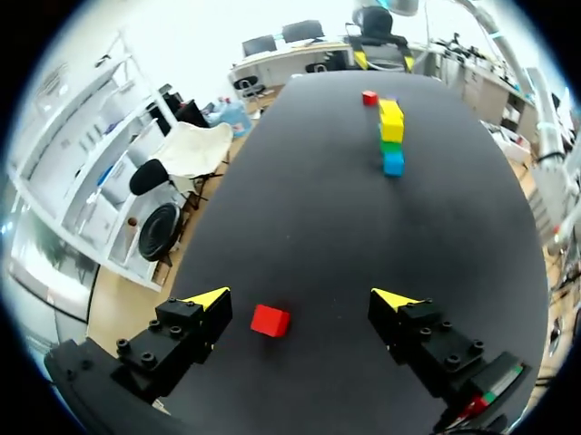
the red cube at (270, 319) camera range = 0.183 m
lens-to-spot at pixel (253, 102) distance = 2.559 m
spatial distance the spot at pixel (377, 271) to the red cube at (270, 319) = 0.135 m
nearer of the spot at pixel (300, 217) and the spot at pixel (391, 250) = the spot at pixel (391, 250)
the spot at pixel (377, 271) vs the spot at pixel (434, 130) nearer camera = the spot at pixel (377, 271)
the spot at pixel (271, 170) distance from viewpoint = 0.352 m
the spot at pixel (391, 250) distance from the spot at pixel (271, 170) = 0.252 m
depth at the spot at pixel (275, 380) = 0.165 m
